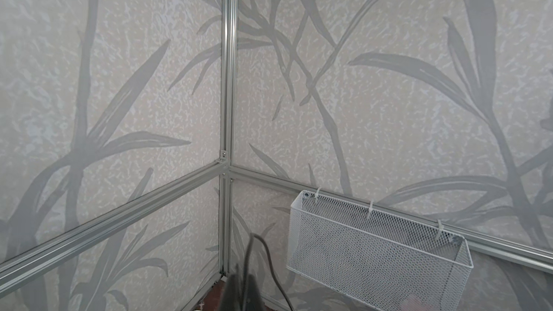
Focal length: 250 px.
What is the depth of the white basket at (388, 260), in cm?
55.2
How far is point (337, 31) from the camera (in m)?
0.582
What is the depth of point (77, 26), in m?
0.401
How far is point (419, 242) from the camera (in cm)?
54.9
